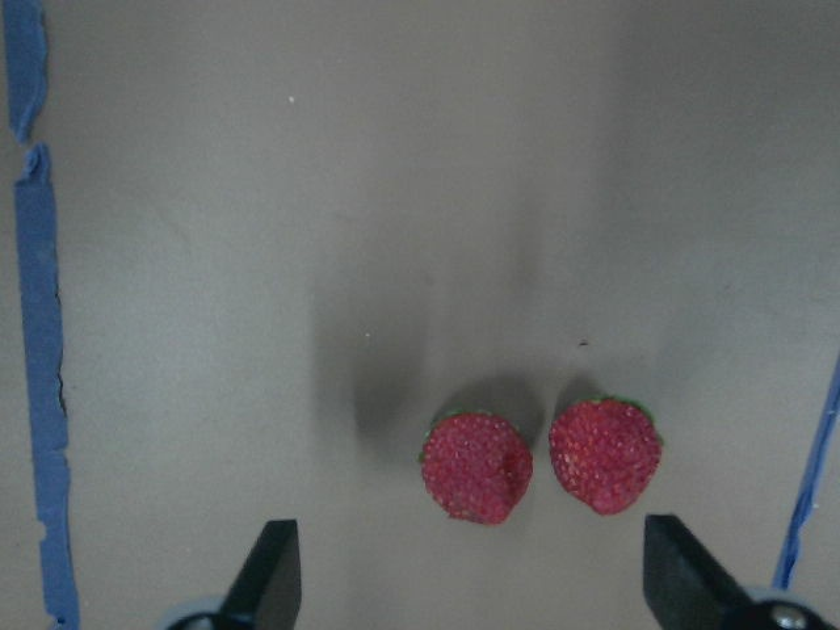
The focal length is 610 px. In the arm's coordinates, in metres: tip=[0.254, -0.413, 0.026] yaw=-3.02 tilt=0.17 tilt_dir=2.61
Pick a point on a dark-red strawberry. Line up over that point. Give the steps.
Dark-red strawberry: pixel (605, 445)
Spot straight below the gripper: (462, 521)
Offset right in the image ≈ 0.040 m
Offset up in the image ≈ 0.020 m
Image right, in the arm's axes = (cos(yaw), sin(yaw)) = (cos(-3.02), sin(-3.02)) = (-0.993, -0.121)
Image up, in the arm's axes = (-sin(yaw), cos(yaw)) = (0.121, -0.993)
Move = offset right * image right + offset up * image up = 0.040 * (-0.993, -0.121) + 0.020 * (0.121, -0.993) = (-0.037, -0.025) m
Target = tip + move = (0.254, -0.413) + (-0.037, -0.025) = (0.217, -0.438) m
Length of the move = sqrt((-0.037)^2 + (-0.025)^2) = 0.045 m
Lined up to begin with (within 0.02 m)? 0.045 >= 0.02, so no
